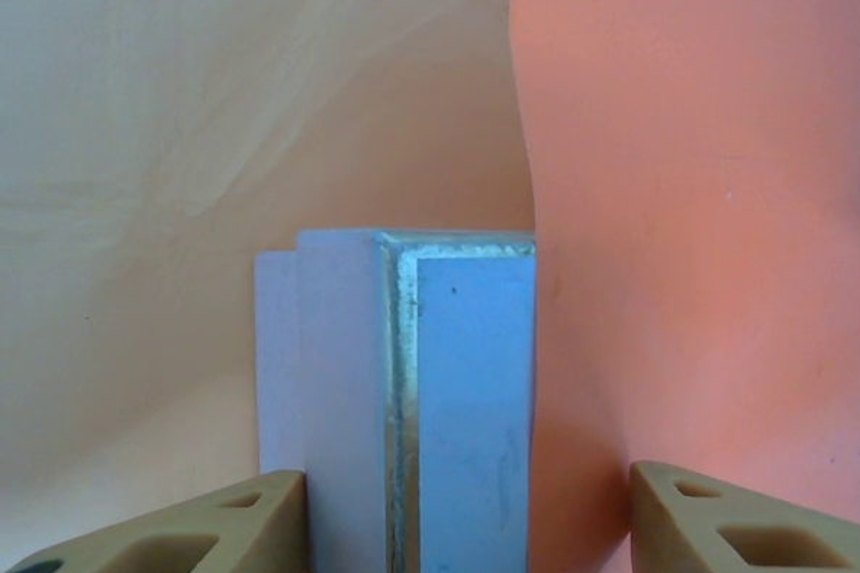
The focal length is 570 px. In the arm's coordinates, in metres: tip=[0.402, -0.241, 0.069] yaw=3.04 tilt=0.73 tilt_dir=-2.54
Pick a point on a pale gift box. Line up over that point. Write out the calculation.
Pale gift box: pixel (434, 421)
Going straight down, the gripper lands at: (463, 492)
Gap right in the picture ≈ -0.020 m
Gap up in the picture ≈ 0.020 m
Picture right, in the arm's axes = (cos(yaw), sin(yaw)) = (cos(3.04), sin(3.04)) = (-0.995, 0.101)
Picture up, in the arm's axes = (-sin(yaw), cos(yaw)) = (-0.101, -0.995)
Move = gap right · picture right + gap up · picture up = -0.020 · (-0.995, 0.101) + 0.020 · (-0.101, -0.995) = (0.018, -0.022) m
Target = tip + move = (0.402, -0.241) + (0.018, -0.022) = (0.420, -0.263) m
Length of the move = √(0.018² + (-0.022)²) = 0.028 m
Lined up before moving (within 0.02 m)? 0.028 ≥ 0.02, so no
